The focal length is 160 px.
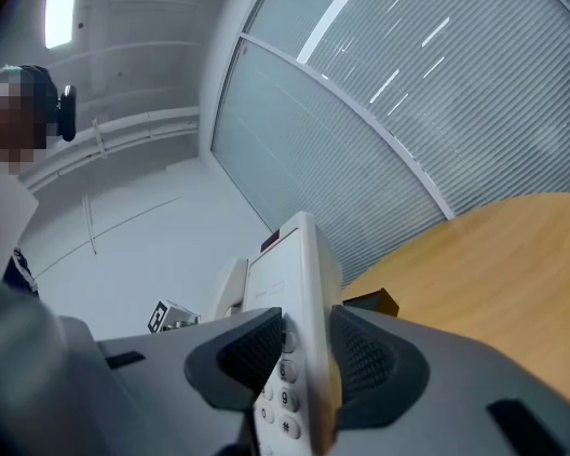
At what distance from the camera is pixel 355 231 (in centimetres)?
85.3

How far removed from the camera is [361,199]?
0.752 meters

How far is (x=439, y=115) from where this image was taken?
1.189 feet

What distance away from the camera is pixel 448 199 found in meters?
0.463

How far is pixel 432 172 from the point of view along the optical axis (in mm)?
475

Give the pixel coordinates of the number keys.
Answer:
(288,400)

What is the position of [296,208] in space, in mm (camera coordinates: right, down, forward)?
(76, -136, 1097)

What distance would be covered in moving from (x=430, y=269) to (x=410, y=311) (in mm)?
159

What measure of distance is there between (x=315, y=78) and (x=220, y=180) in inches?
52.33

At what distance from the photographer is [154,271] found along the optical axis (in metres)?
1.114

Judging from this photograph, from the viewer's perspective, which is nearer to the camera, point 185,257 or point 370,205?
point 370,205

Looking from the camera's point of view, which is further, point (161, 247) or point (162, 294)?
point (161, 247)

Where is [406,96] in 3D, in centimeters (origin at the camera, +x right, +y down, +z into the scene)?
(44.5, -50.5, 41.5)

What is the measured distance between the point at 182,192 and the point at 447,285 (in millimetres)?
1957

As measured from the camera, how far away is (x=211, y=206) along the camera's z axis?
61.49 inches

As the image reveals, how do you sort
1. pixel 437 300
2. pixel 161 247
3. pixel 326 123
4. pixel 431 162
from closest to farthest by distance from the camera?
pixel 437 300 → pixel 431 162 → pixel 326 123 → pixel 161 247

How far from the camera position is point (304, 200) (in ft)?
3.329

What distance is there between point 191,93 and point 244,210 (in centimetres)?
146.2
